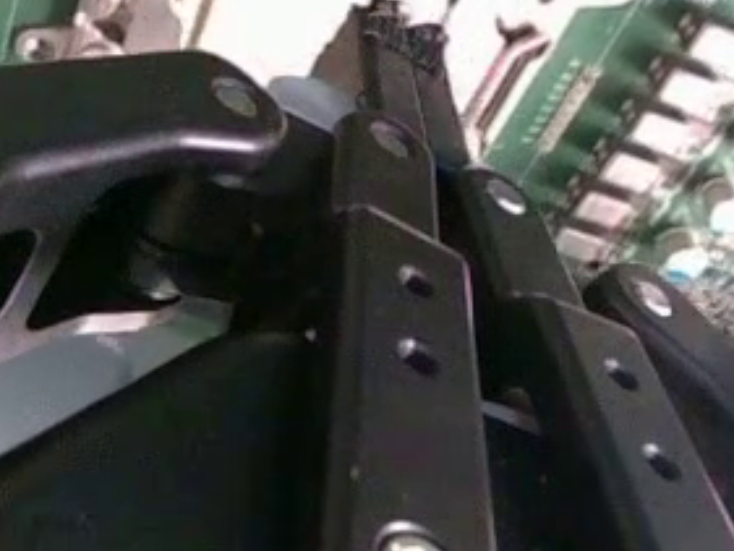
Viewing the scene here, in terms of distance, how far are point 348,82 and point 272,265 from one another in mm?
42

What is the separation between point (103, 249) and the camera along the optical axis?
0.108 metres

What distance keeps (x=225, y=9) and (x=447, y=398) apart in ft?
0.385

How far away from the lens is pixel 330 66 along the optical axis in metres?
0.151

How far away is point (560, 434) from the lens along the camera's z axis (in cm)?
9.1

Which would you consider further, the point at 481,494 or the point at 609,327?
the point at 609,327

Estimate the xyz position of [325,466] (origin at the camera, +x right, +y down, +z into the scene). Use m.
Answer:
(-0.003, 0.013, 0.072)

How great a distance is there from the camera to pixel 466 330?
0.299ft

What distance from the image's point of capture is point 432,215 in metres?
0.111

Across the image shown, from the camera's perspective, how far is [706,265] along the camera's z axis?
0.724 ft

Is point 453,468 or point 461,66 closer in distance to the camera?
point 453,468

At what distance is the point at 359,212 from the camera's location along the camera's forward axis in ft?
0.327

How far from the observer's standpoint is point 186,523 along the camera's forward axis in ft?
0.230

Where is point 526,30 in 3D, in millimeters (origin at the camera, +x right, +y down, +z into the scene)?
(29, -45, 186)

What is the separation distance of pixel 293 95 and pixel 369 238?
0.040 m

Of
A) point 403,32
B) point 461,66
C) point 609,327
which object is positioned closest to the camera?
point 609,327

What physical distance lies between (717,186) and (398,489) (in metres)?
0.160

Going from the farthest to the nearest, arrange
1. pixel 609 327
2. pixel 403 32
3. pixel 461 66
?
pixel 461 66 → pixel 403 32 → pixel 609 327

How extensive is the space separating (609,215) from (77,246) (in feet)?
0.434

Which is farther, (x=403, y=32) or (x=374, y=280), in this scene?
(x=403, y=32)

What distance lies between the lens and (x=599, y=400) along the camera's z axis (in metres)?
0.091

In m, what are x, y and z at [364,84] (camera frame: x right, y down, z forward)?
(0.000, -0.026, 0.140)
